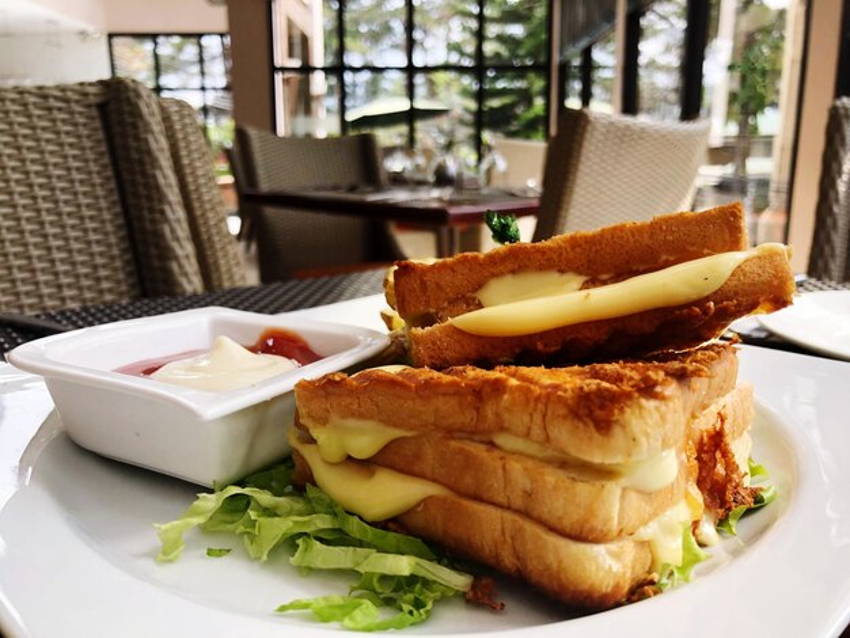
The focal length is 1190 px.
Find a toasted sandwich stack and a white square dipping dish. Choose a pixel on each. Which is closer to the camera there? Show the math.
Toasted sandwich stack: pixel (556, 428), depth ≈ 25.4 cm
White square dipping dish: pixel (183, 410), depth ≈ 29.1 cm
Depths: 25.4 < 29.1
Answer: toasted sandwich stack
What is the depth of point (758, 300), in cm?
29.5
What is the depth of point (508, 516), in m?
0.263
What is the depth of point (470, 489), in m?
0.270
